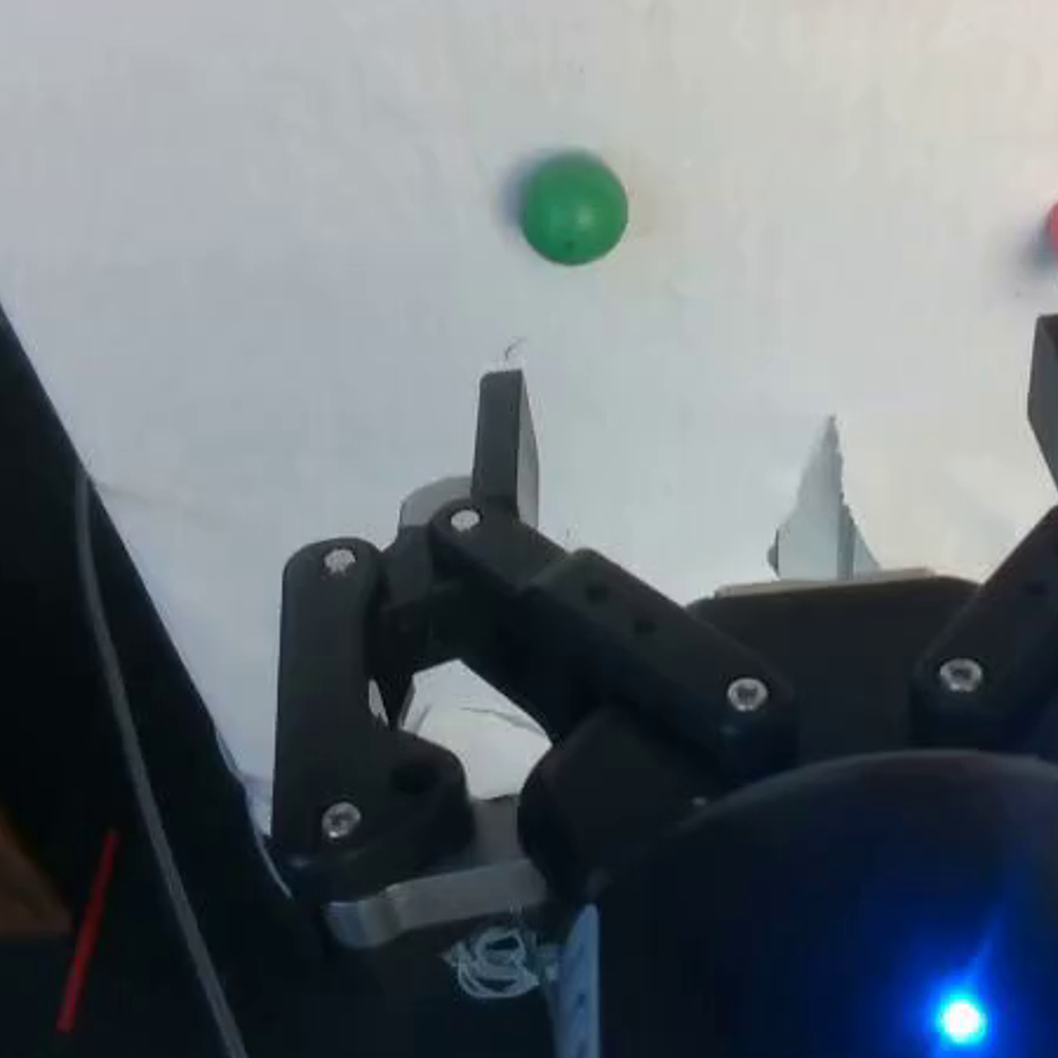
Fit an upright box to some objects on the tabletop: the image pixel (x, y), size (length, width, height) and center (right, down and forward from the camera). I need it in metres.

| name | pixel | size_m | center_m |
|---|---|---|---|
| green ball | [574, 210] | [0.040, 0.034, 0.041] | [0.018, -0.133, 0.578] |

